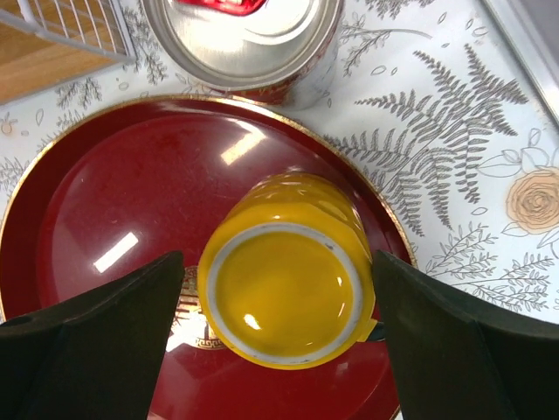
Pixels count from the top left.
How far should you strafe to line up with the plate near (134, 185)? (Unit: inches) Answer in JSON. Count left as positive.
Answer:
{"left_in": 4.0}
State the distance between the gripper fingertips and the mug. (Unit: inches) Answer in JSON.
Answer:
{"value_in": 0.6}
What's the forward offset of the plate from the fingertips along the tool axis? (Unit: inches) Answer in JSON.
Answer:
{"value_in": 3.5}
